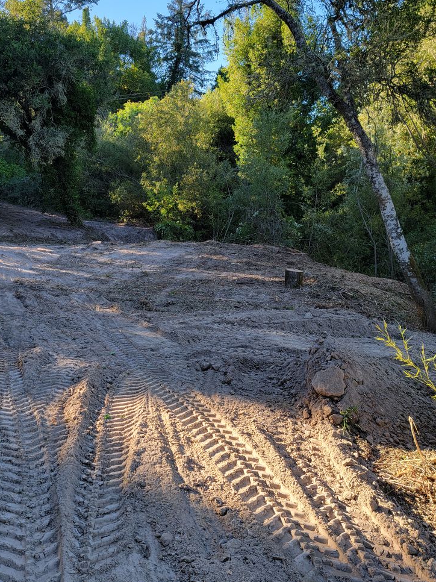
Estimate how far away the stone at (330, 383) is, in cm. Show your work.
Edge pixels: (311, 384), (346, 384)
Actual span ≈ 30.7 cm
Span in the image = 346 − 311 = 35 px
Focal length ≈ 410 px
Depth = focal length × actual span / span in the image = 410 × 30.7 / 35 = 359.6 cm
